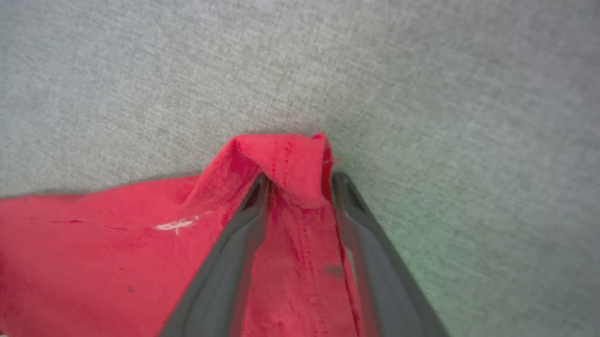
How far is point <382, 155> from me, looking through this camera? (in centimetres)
8.6 centimetres.

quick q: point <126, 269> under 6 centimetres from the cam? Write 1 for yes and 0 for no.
0

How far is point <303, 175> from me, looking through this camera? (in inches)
3.4 inches.

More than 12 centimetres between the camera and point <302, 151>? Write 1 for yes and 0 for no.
0

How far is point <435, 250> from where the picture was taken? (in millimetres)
90 millimetres.

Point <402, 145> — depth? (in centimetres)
8.4 centimetres.

